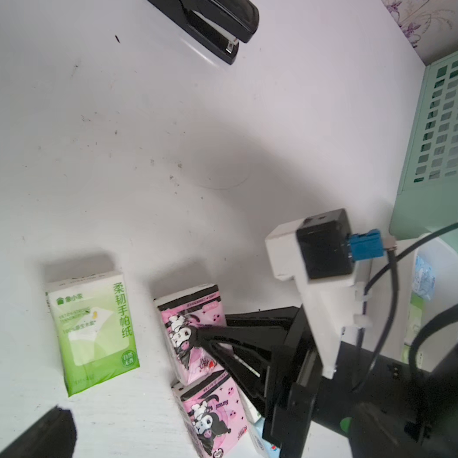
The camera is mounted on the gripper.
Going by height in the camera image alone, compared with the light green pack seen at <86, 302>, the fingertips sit lower.
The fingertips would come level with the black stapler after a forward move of 26 cm.
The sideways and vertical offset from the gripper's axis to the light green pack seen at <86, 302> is 9 cm left and 4 cm down.
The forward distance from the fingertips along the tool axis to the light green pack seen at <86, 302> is 11 cm.
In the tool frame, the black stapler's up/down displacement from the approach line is 15 cm up.
